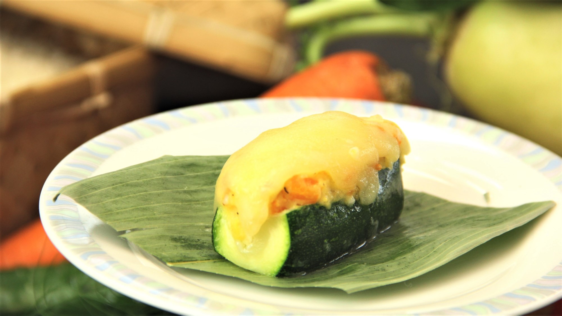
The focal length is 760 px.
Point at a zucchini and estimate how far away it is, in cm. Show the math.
Pixel: (313, 231)
Edges: (227, 258), (403, 203)
Size in the image = sqrt((403 - 227)**2 + (258 - 203)**2) = 184 px
Physical size ~ 5.5 cm
Distance = focal length * physical size / size in the image = 760 * 5.5 / 184 = 22.7 cm
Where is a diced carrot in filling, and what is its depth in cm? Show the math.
Pixel: (296, 194)
Edges: (269, 208), (319, 183)
Size in the image = sqrt((319 - 269)**2 + (208 - 183)**2) = 56 px
Physical size ~ 1.7 cm
Distance = focal length * physical size / size in the image = 760 * 1.7 / 56 = 23.1 cm
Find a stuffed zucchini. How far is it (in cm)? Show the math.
Pixel: (308, 192)
Edges: (214, 243), (406, 141)
Size in the image = sqrt((406 - 214)**2 + (243 - 141)**2) = 217 px
Physical size ~ 6.5 cm
Distance = focal length * physical size / size in the image = 760 * 6.5 / 217 = 22.8 cm
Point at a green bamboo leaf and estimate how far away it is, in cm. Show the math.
Pixel: (188, 220)
Edges: (60, 193), (545, 209)
Size in the image = sqrt((545 - 60)**2 + (209 - 193)**2) = 485 px
Physical size ~ 15.8 cm
Distance = focal length * physical size / size in the image = 760 * 15.8 / 485 = 24.8 cm
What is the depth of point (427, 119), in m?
0.328
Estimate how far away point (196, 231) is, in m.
0.245
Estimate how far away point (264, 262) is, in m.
0.224
